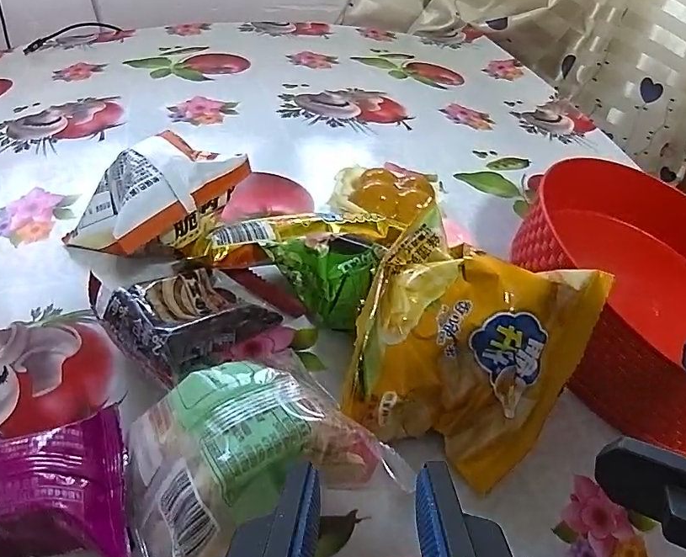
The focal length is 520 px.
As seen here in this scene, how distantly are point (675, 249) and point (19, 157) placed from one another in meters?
0.505

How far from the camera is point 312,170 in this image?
1.144 ft

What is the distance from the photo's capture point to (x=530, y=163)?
42.6cm

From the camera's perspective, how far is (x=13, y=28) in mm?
530

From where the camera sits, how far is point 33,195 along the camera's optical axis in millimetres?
287

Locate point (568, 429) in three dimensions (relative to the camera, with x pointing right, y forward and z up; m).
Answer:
(0.109, 0.226, -0.071)

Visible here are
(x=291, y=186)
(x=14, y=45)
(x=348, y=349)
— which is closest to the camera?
(x=348, y=349)

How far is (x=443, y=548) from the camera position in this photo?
0.082 metres

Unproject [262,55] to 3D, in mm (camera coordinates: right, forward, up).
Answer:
(-87, 515, 241)

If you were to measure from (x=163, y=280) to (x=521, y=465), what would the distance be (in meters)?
0.175

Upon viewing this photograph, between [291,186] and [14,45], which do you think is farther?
[14,45]

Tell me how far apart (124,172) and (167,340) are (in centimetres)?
9.1

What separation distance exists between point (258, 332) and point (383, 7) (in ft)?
1.936

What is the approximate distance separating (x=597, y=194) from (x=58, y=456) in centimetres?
37.3

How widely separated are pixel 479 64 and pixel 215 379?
591 mm

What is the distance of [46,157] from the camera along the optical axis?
320 mm

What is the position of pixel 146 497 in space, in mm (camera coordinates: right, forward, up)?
(-63, 144, -67)

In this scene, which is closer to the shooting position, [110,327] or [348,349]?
[110,327]

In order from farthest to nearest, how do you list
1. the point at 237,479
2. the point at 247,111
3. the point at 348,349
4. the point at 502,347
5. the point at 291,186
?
the point at 247,111
the point at 291,186
the point at 348,349
the point at 502,347
the point at 237,479

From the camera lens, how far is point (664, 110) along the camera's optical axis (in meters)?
0.792

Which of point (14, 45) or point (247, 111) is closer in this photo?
point (247, 111)

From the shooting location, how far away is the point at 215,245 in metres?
0.231

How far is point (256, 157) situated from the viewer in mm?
350
